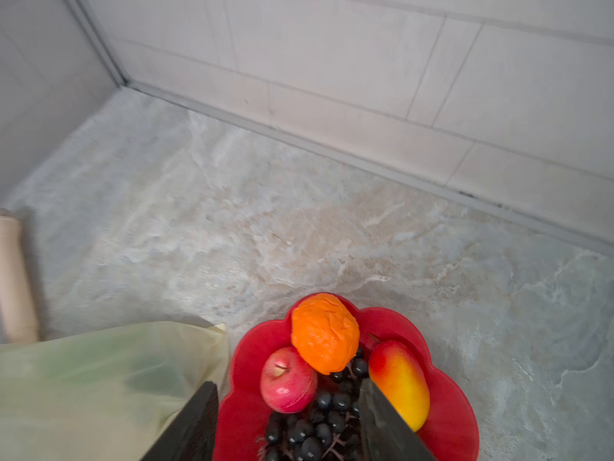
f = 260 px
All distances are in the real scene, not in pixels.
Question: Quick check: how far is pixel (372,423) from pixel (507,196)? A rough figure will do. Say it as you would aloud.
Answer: forty-five centimetres

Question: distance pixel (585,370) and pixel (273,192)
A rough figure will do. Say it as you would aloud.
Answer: forty-five centimetres

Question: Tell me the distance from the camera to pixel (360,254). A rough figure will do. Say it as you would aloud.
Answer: thirty-nine centimetres

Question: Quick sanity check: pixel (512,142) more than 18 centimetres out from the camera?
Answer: yes

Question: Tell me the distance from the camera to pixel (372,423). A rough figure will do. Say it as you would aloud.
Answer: eight centimetres

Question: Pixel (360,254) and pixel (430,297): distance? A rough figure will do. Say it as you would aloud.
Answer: ten centimetres

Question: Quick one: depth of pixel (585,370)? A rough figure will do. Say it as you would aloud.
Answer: thirty-two centimetres

